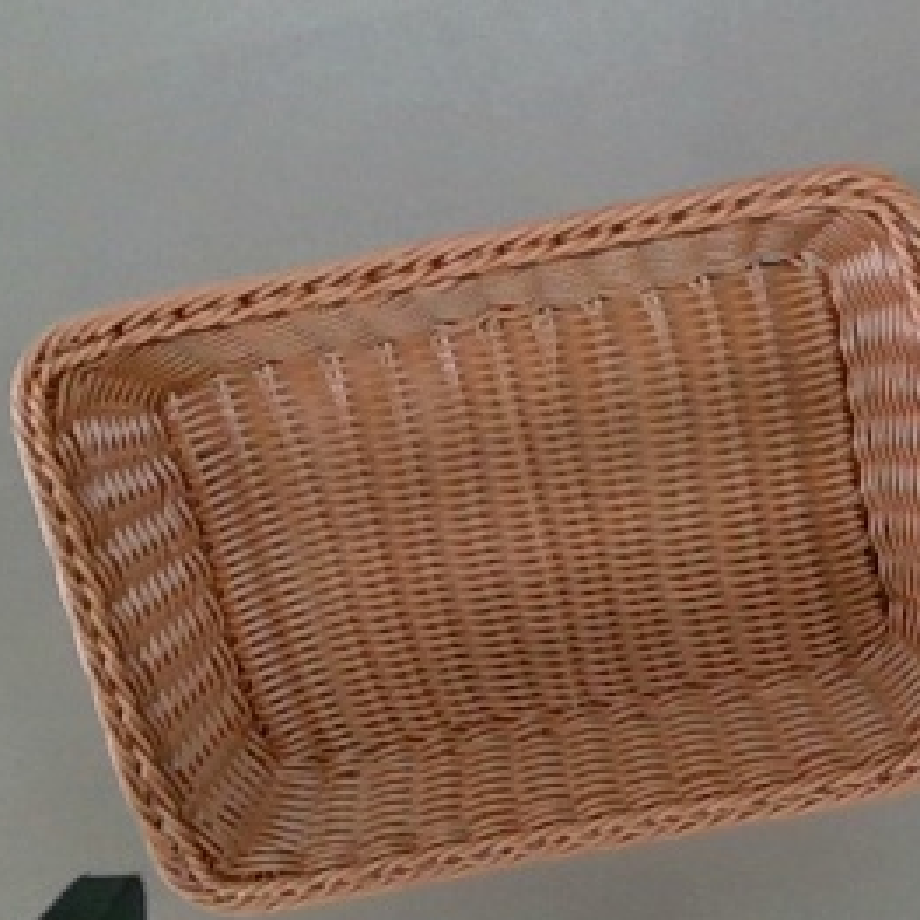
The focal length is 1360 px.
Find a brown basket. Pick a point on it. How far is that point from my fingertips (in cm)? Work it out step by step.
Where the fingertips would meet: at (552, 905), depth ≈ 16.4 cm
Brown basket: at (550, 536), depth ≈ 56.5 cm
Forward = object depth - fingertip depth = 56.5 - 16.4 = 40.1 cm
Right of the fingertips ≈ -2.5 cm
Down from the fingertips ≈ -0.2 cm
Total distance = √(forward² + right² + down²) = √(40.1² + (-2.5)² + (-0.2)²) = 40.2 cm
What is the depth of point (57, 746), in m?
0.58
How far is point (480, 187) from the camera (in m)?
0.54
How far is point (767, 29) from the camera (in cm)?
53.0
